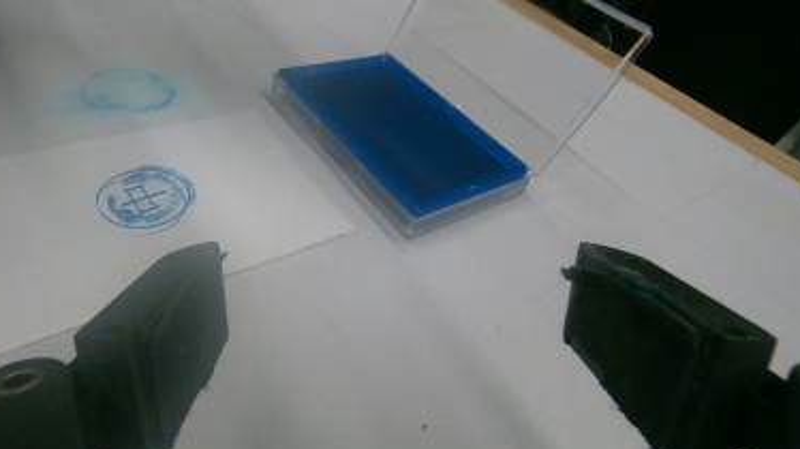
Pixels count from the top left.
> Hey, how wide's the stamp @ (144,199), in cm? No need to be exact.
4
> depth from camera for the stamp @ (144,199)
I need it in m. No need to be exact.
0.21
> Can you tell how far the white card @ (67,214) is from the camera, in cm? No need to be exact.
19
